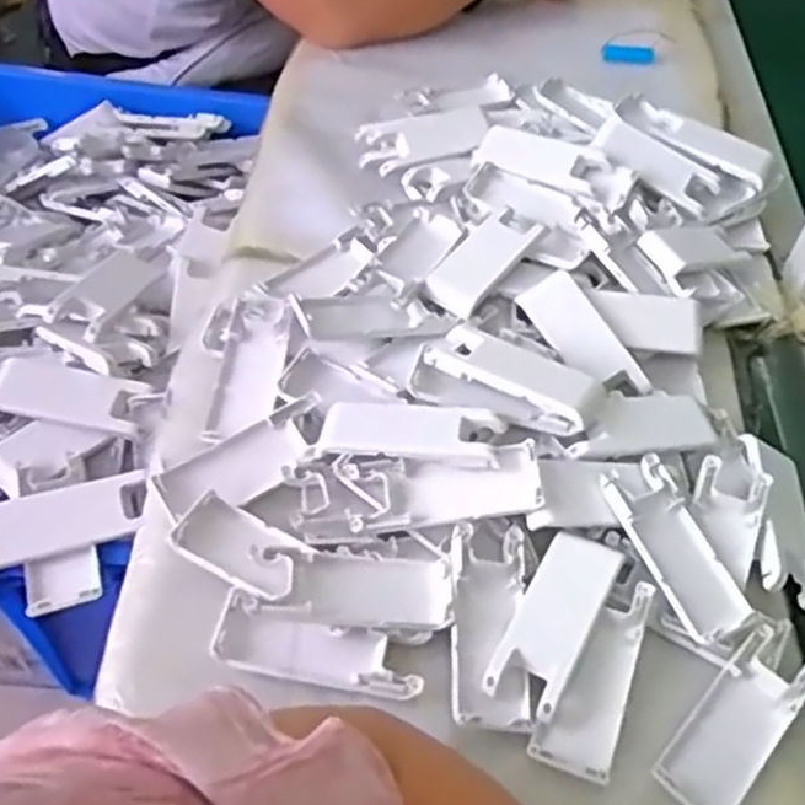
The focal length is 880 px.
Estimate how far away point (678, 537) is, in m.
0.469
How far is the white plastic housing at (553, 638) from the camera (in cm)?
45.2
